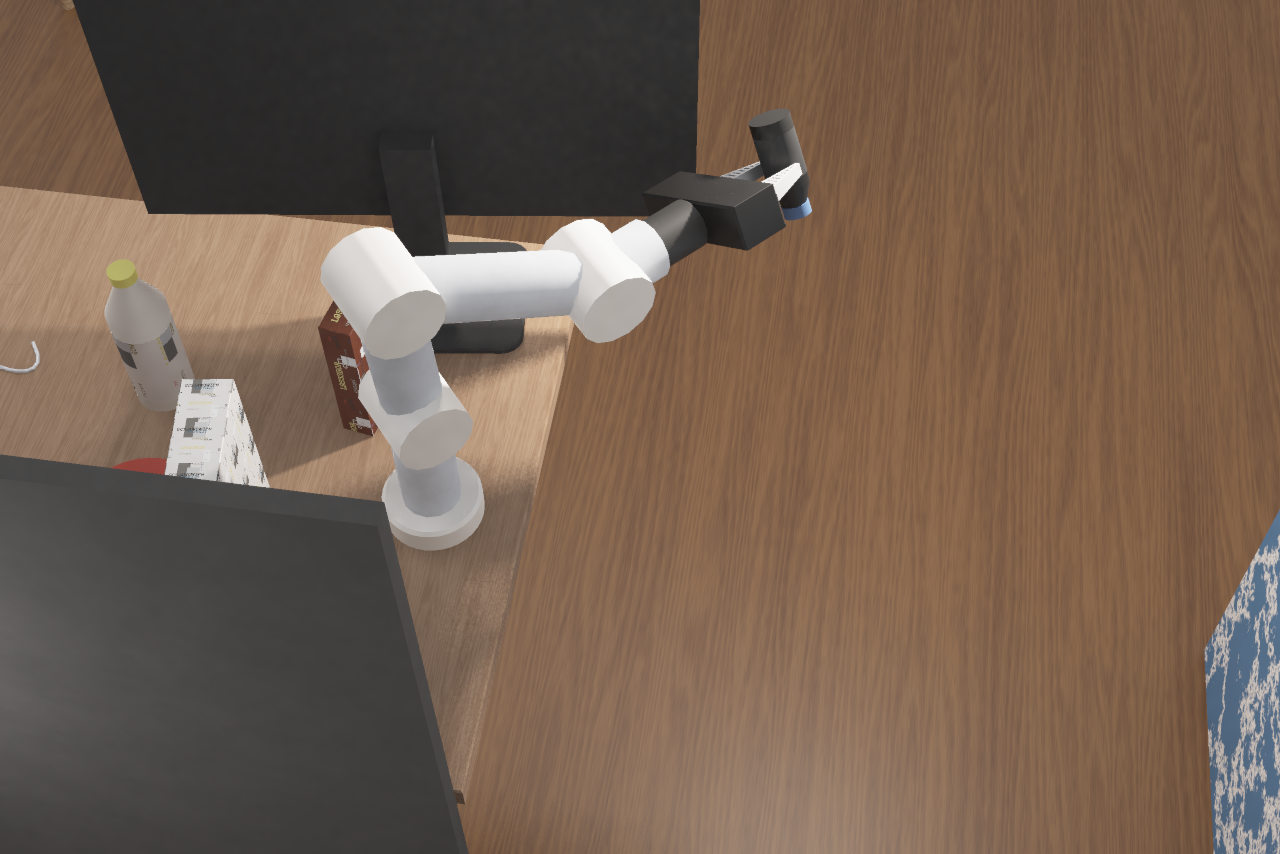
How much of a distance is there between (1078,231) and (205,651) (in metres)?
2.35

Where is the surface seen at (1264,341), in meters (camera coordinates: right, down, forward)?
(1.154, -0.158, 3.142)

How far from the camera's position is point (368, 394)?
170.5cm

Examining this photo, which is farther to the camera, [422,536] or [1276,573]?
[1276,573]

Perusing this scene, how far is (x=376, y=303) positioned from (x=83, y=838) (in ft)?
2.26

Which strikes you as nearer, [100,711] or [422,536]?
[100,711]

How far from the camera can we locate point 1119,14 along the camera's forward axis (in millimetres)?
3675

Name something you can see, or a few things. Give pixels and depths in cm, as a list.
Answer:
- bottle (146, 337): 184.8 cm

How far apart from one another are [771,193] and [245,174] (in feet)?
1.97

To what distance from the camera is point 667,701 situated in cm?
272.3

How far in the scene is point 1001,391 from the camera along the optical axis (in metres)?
3.08

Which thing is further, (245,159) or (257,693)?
(245,159)

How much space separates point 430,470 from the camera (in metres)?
1.75

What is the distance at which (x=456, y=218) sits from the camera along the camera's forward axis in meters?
3.34

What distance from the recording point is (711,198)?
5.552ft

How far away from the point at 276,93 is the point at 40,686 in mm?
664

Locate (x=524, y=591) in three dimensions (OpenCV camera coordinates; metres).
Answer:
(-0.193, 0.275, 2.845)

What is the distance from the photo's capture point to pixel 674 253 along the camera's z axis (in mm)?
1685
